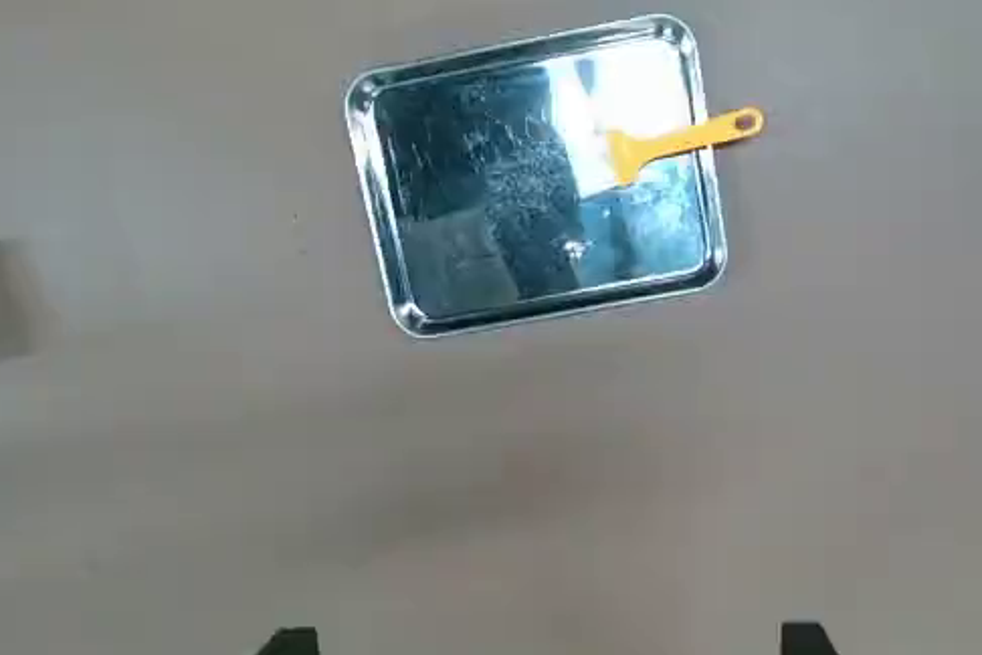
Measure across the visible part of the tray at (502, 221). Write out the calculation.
True size ≈ 20.6 cm
Edge pixels: (513, 44), (566, 312)
Size in the image = √((566 − 513)² + (312 − 44)²) = 273 px
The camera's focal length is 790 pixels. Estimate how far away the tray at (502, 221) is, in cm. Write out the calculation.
Depth = focal length × true size ÷ size in the image = 790 × 20.6 ÷ 273 = 59.6 cm
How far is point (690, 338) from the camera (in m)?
0.628
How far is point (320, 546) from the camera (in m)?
0.672
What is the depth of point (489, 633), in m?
0.683
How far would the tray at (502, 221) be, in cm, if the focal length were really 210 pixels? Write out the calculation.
Depth = focal length × true size ÷ size in the image = 210 × 20.6 ÷ 273 = 15.8 cm
